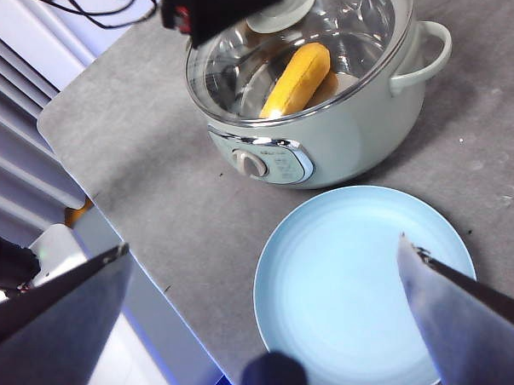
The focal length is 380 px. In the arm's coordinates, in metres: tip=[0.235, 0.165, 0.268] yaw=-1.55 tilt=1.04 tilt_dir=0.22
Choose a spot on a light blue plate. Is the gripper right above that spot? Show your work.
Light blue plate: at (332, 310)
Where the gripper would land: (361, 378)
Offset right in the picture ~ -0.018 m
Offset up in the picture ~ 0.058 m
Picture right, in the arm's axes = (cos(yaw), sin(yaw)) = (cos(-1.55), sin(-1.55)) = (0.021, -1.000)
Picture up, in the arm's axes = (-sin(yaw), cos(yaw)) = (1.000, 0.021)
Move = offset right * picture right + offset up * picture up = -0.018 * (0.021, -1.000) + 0.058 * (1.000, 0.021) = (0.058, 0.019) m
Target = tip + move = (0.235, 0.165) + (0.058, 0.019) = (0.293, 0.184) m
Distance to move = sqrt(0.058**2 + 0.019**2) = 0.061 m
Lined up (within 0.02 m)? 0.061 >= 0.02, so no
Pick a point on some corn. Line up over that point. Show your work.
Corn: at (308, 67)
Where the gripper would land: (361, 378)
Offset right in the picture ~ -0.006 m
Offset up in the picture ~ 0.303 m
Picture right, in the arm's axes = (cos(yaw), sin(yaw)) = (cos(-1.55), sin(-1.55)) = (0.021, -1.000)
Picture up, in the arm's axes = (-sin(yaw), cos(yaw)) = (1.000, 0.021)
Move = offset right * picture right + offset up * picture up = -0.006 * (0.021, -1.000) + 0.303 * (1.000, 0.021) = (0.303, 0.012) m
Target = tip + move = (0.235, 0.165) + (0.303, 0.012) = (0.538, 0.177) m
Distance to move = sqrt(0.303**2 + 0.012**2) = 0.303 m
Lined up before the move (within 0.02 m)? 0.303 >= 0.02, so no
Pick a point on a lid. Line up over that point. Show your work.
Lid: at (357, 16)
Where the gripper would land: (361, 378)
Offset right in the picture ~ 0.057 m
Offset up in the picture ~ 0.347 m
Picture right, in the arm's axes = (cos(yaw), sin(yaw)) = (cos(-1.55), sin(-1.55)) = (0.021, -1.000)
Picture up, in the arm's axes = (-sin(yaw), cos(yaw)) = (1.000, 0.021)
Move = offset right * picture right + offset up * picture up = 0.057 * (0.021, -1.000) + 0.347 * (1.000, 0.021) = (0.348, -0.050) m
Target = tip + move = (0.235, 0.165) + (0.348, -0.050) = (0.583, 0.115) m
Distance to move = sqrt(0.348**2 + (-0.050)**2) = 0.352 m
Lined up before the move (within 0.02 m)? 0.352 >= 0.02, so no
